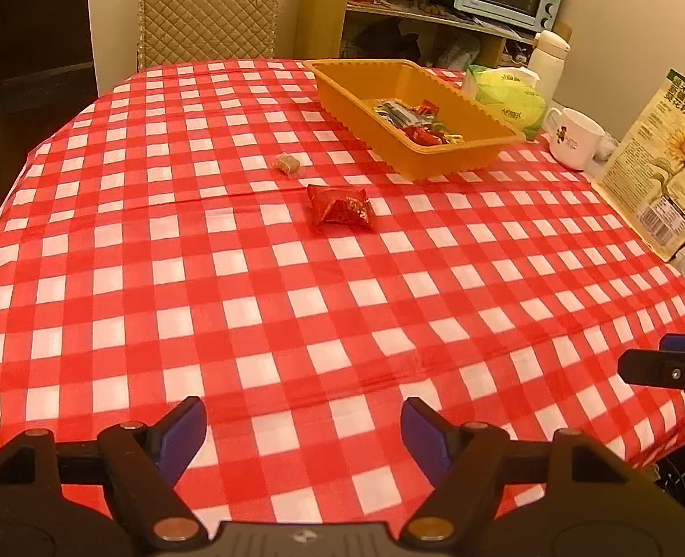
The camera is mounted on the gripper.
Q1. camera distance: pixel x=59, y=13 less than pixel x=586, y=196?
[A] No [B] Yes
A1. A

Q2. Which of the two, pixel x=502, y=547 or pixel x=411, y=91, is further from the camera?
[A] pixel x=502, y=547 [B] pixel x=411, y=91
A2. B

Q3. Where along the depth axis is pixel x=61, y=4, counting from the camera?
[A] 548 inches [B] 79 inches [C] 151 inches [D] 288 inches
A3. B

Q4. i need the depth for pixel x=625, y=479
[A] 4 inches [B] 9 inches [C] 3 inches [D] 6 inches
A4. C

